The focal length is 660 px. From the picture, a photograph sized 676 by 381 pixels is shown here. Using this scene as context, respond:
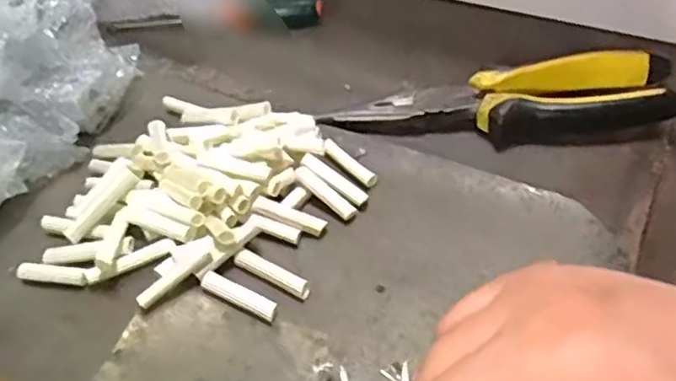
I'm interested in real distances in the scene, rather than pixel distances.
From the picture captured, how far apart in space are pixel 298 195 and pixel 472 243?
3.43 inches

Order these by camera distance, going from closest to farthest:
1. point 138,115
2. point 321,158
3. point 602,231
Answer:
1. point 602,231
2. point 321,158
3. point 138,115

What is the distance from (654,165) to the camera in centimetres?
32.6

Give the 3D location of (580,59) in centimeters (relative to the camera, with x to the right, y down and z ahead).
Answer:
(13.1, -7.1, 35.4)

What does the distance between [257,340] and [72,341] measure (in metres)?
0.084

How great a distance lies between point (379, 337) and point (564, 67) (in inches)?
7.21

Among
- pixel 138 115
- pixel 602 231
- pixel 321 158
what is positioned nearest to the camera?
pixel 602 231

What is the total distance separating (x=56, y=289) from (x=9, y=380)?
0.153ft

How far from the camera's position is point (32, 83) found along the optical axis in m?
0.364

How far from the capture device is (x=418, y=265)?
11.84 inches

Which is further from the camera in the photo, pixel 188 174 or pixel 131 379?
pixel 188 174

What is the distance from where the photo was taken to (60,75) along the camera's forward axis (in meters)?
0.366

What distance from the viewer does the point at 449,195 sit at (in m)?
0.325

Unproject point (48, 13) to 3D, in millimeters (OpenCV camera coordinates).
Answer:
(-157, -96, 355)

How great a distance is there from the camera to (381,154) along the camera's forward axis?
0.345 metres

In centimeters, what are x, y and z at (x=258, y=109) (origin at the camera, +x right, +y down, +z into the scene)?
(-4.3, -4.4, 35.3)

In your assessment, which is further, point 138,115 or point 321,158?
point 138,115

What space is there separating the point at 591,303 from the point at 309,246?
15.7cm

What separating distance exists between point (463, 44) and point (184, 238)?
0.223 metres

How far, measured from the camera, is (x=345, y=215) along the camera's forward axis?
1.050ft

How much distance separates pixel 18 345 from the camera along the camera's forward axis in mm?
293

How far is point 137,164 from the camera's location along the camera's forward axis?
1.116 ft

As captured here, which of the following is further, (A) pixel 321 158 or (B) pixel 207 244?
(A) pixel 321 158
